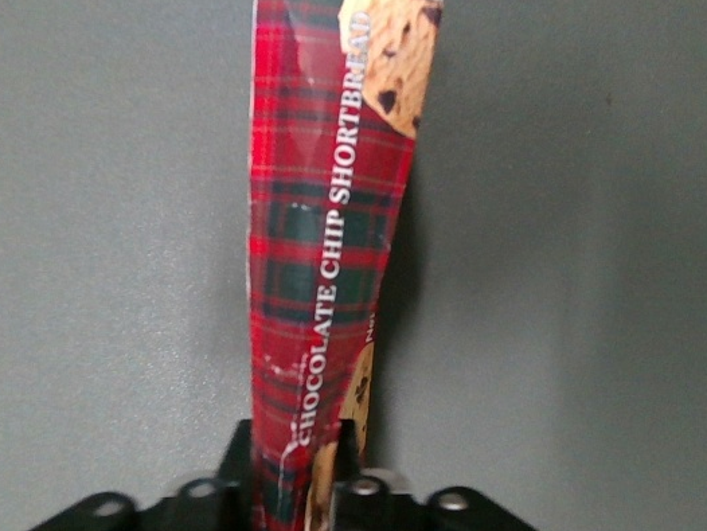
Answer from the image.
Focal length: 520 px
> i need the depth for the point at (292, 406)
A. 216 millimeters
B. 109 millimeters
B
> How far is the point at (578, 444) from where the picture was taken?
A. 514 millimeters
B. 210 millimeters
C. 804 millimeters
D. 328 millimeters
B
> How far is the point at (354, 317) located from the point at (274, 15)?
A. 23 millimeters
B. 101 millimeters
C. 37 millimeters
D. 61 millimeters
D
